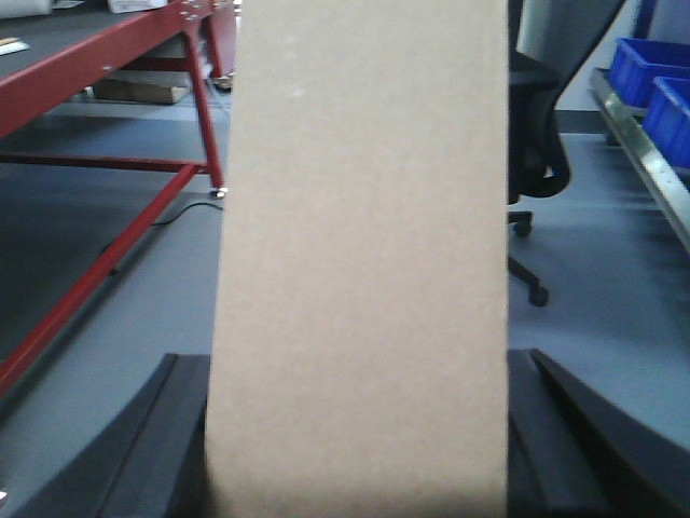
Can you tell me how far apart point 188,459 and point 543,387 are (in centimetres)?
5.8

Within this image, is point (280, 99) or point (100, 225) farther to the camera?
point (100, 225)

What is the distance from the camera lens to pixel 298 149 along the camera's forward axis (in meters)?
0.08

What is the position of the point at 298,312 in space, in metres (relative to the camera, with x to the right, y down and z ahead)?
(-0.007, 0.011, 0.079)

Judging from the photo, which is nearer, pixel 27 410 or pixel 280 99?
pixel 280 99

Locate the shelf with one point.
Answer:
(647,162)

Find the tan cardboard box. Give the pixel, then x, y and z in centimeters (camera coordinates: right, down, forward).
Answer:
(361,260), at (0.2, 0.3, 8.0)

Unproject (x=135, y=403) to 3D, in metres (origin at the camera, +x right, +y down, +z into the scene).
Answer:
(-0.034, 0.026, 0.087)

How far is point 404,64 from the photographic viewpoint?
0.281 feet

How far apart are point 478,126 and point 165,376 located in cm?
6.6

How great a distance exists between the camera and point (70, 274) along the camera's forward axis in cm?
179.8

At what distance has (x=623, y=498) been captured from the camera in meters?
0.07

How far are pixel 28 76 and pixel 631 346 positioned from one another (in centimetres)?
159.4

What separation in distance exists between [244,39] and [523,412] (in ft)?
0.25

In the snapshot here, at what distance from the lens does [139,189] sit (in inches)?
88.87

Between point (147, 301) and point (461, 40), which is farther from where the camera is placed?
point (147, 301)

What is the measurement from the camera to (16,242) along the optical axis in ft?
6.43

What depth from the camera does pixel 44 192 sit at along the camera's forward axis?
7.407 feet

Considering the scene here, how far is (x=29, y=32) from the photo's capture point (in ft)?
3.92
